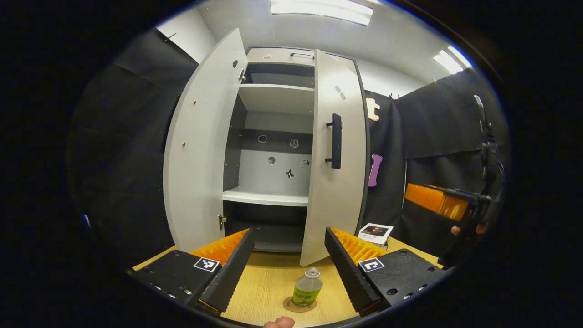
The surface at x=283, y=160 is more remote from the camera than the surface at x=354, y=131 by 29 cm.
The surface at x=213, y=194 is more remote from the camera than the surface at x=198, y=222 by 9 cm.
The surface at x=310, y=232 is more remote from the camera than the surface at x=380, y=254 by 22 cm.
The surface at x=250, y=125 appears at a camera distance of 66 cm.
